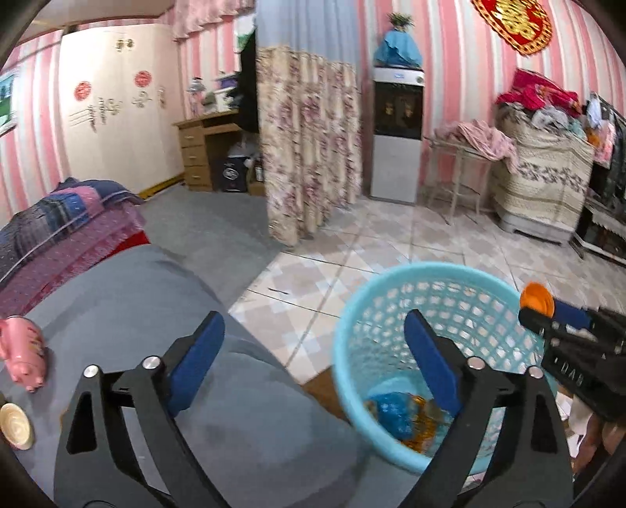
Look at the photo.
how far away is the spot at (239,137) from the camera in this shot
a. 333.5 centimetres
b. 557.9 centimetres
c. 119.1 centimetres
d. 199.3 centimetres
d.
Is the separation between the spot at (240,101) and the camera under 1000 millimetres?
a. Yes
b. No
b.
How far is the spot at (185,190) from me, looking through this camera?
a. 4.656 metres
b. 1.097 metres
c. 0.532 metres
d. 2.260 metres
d.
